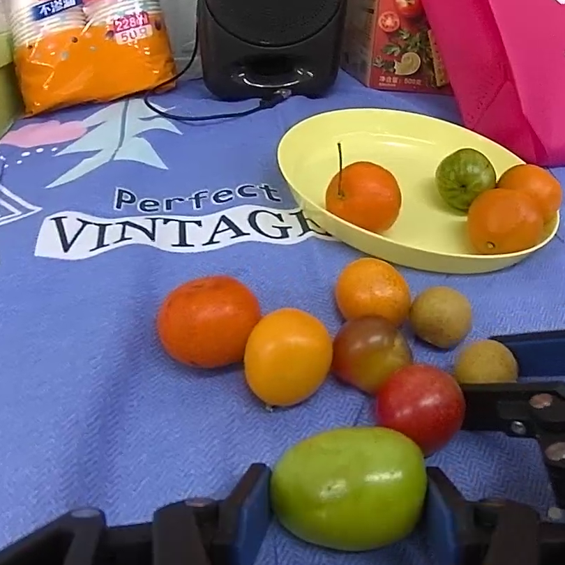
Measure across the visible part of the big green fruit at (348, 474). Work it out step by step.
True span ≈ 3.4 cm
Opposite edges: (348, 428), (348, 550)
Apparent span = 550 - 428 = 122 px
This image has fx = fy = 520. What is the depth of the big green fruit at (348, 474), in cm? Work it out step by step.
Depth = focal length · true span / apparent span = 520 · 3.4 / 122 = 14.5 cm
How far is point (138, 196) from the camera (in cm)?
28.6
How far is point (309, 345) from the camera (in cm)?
18.4
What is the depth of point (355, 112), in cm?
35.8
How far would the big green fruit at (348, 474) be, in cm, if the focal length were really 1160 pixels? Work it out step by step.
Depth = focal length · true span / apparent span = 1160 · 3.4 / 122 = 32.3 cm
